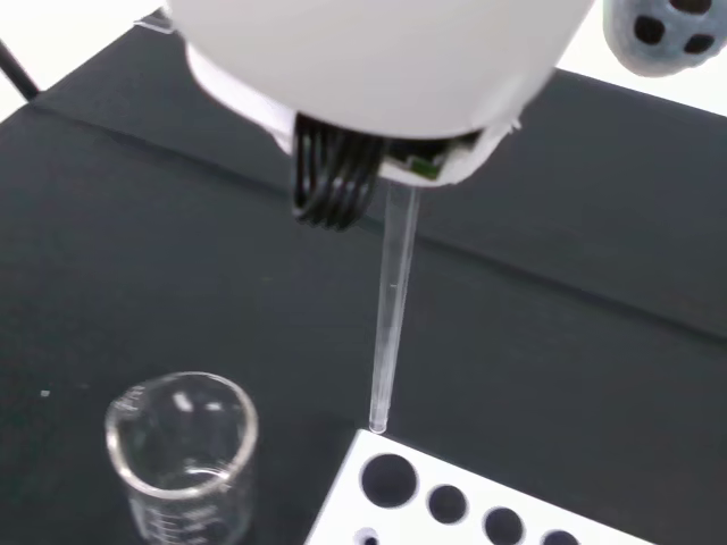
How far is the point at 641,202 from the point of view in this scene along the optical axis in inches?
25.44

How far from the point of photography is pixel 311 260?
1.825ft

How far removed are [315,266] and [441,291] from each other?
0.102 m

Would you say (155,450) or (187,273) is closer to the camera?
(155,450)

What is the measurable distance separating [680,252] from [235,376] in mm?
395

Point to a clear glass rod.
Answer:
(390, 312)

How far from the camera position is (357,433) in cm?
45.8

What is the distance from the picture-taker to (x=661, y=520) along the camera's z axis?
439mm

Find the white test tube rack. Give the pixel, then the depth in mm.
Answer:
(454, 500), 351 mm

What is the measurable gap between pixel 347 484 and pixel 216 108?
450mm

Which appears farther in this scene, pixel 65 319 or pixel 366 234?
pixel 366 234

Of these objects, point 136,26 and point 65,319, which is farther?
point 136,26

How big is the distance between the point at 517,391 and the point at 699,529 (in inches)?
5.46

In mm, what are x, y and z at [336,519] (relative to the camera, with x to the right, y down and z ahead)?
(-14, 116, 328)

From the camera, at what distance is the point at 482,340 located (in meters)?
0.520

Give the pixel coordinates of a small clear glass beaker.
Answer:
(183,454)

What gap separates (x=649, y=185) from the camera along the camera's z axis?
66.4 cm

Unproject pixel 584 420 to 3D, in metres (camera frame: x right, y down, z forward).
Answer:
(0.150, 0.102, 0.482)

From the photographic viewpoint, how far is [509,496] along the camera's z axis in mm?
346

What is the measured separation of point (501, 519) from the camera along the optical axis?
348mm
